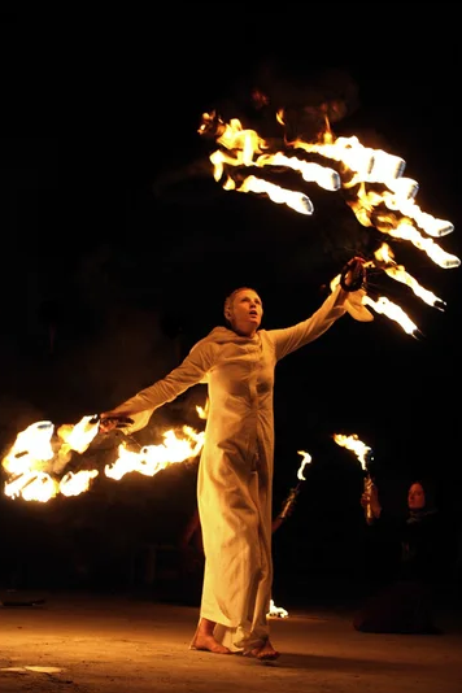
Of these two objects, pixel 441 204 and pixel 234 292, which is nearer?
pixel 234 292

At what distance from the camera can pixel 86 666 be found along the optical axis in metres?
6.75

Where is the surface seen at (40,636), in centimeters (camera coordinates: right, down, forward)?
(-126, 192, 853)

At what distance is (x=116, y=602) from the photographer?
12309 millimetres

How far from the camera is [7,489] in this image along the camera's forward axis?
9166mm

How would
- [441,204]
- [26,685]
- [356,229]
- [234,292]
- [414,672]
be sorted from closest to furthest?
[26,685]
[414,672]
[234,292]
[356,229]
[441,204]

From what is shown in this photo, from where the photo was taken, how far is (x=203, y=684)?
6117 mm

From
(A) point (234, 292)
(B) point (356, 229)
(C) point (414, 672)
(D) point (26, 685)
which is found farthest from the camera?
(B) point (356, 229)

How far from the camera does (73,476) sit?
9634mm

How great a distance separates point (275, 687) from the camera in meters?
6.11

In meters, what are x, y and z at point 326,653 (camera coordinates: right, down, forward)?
(0.60, 1.94, 8.16)

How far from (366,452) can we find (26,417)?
631 centimetres

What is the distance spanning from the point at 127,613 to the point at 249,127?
4272 mm

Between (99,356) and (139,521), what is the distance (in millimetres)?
2202

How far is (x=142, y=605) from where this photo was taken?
1215 centimetres

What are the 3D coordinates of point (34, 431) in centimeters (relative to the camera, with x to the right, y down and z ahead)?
(-132, 57, 867)

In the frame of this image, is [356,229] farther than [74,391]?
No

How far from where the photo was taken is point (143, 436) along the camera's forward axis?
1425 cm

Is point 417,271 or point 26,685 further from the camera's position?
point 417,271

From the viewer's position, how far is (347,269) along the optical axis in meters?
8.18

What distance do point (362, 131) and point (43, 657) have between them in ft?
29.1

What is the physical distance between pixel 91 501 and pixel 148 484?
0.76 meters

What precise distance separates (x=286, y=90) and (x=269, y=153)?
5.92ft
